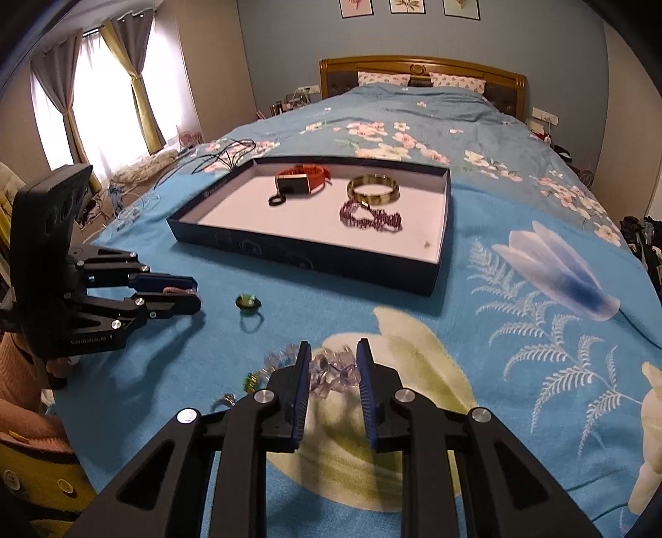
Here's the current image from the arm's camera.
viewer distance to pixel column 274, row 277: 8.1 inches.
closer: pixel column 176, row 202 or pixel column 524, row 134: Pixel column 176, row 202.
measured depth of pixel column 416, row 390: 5.1 inches.
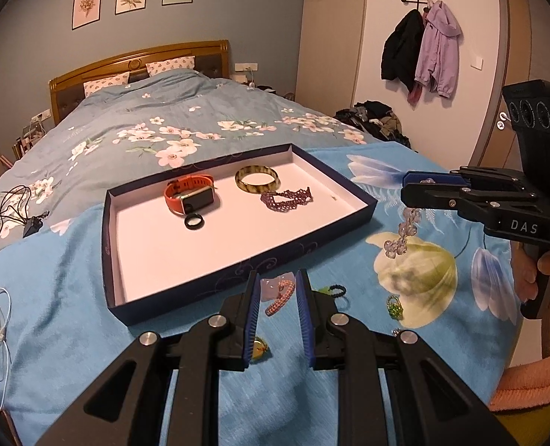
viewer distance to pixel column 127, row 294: 6.8 inches.
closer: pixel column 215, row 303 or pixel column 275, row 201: Pixel column 215, row 303.
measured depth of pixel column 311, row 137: 28.0 inches.
